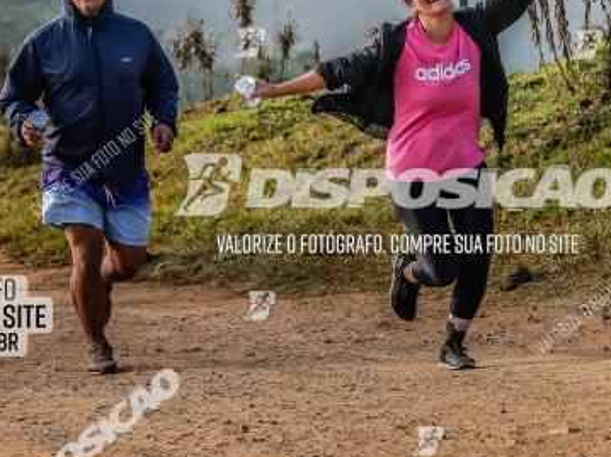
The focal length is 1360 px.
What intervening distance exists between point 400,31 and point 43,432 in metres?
2.78

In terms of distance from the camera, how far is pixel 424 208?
7.40 m

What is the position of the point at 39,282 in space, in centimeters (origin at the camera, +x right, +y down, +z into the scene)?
(-237, 49, 1246)

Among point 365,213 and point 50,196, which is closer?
point 50,196

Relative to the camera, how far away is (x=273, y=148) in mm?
15758

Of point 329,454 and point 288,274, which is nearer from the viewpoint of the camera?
point 329,454

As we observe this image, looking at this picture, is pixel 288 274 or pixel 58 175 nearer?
pixel 58 175

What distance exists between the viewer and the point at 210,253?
41.6 ft

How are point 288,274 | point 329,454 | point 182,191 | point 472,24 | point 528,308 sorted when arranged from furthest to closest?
point 182,191 → point 288,274 → point 528,308 → point 472,24 → point 329,454

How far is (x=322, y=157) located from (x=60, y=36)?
7201 mm

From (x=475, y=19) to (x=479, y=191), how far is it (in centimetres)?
95

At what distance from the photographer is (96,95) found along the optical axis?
25.5 ft

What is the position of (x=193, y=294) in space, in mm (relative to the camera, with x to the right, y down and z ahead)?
(-932, 554, 11512)

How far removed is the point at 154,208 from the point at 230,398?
7519mm

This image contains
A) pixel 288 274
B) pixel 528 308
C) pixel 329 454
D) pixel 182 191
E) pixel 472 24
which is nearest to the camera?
pixel 329 454

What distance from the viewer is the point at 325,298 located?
10.8 meters

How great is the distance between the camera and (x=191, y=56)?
2350 cm

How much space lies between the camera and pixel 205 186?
15.0 m

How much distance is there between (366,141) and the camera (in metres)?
15.0

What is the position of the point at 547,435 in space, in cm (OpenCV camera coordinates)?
(105, 90, 585)

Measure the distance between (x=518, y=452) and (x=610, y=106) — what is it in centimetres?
826

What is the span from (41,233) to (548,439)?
9.37m

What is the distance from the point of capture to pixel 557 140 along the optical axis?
12.9m
